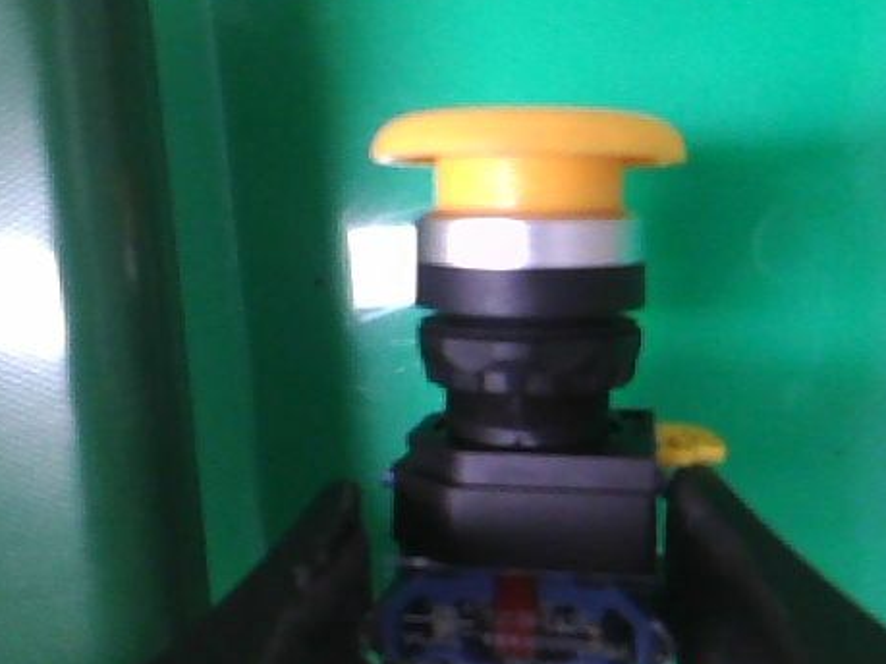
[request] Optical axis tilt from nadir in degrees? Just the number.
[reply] 7
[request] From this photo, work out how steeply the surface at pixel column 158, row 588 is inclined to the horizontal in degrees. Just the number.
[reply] 54
